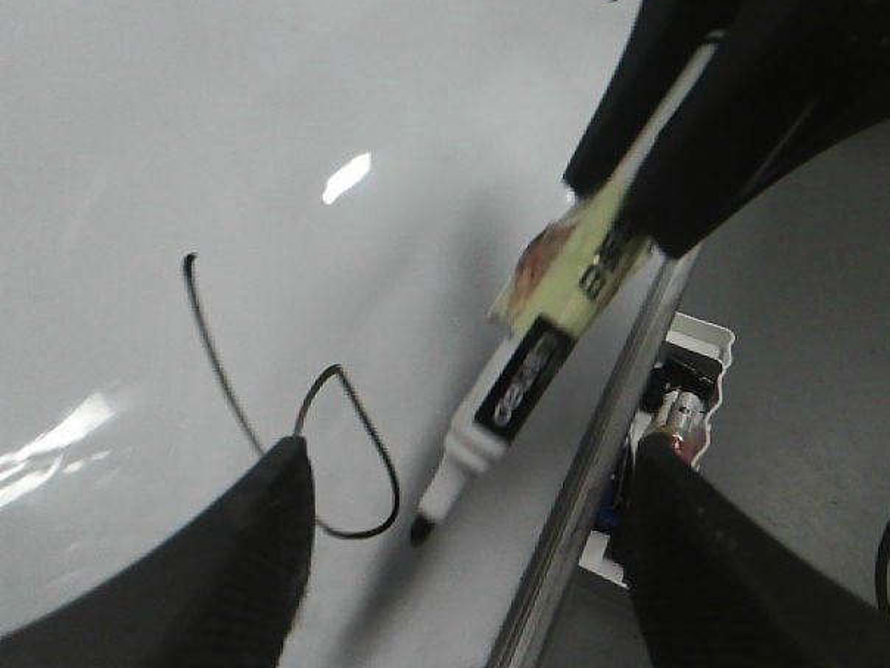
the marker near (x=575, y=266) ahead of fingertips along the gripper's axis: 6.2 cm.
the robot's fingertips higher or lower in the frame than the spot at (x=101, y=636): Higher.
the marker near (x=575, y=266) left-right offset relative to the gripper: 2.5 cm right.
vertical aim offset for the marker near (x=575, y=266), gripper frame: 1.7 cm up.
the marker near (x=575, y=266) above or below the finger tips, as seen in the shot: Above.
